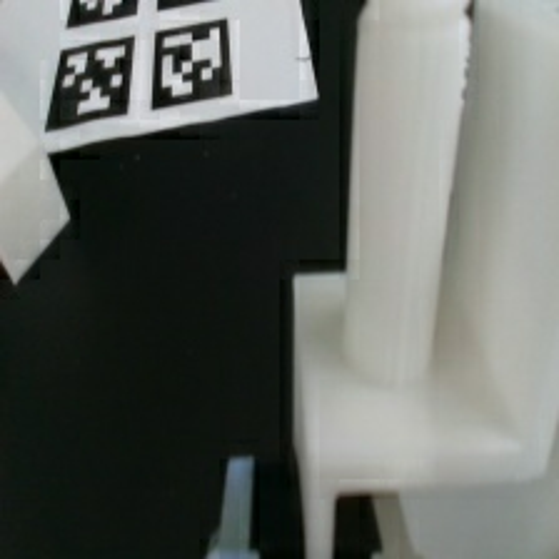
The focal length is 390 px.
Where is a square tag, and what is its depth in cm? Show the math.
Location: (193, 63)
Endpoints: (157, 70), (228, 57)
Size in pixels = sqrt((228 - 157)**2 + (70 - 57)**2) = 72 px
True size ~ 4.4 cm
Depth = focal length * true size / size in pixels = 390 * 4.4 / 72 = 23.8 cm
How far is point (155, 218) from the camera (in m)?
0.201
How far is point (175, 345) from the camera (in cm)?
17.2
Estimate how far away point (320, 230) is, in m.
0.194
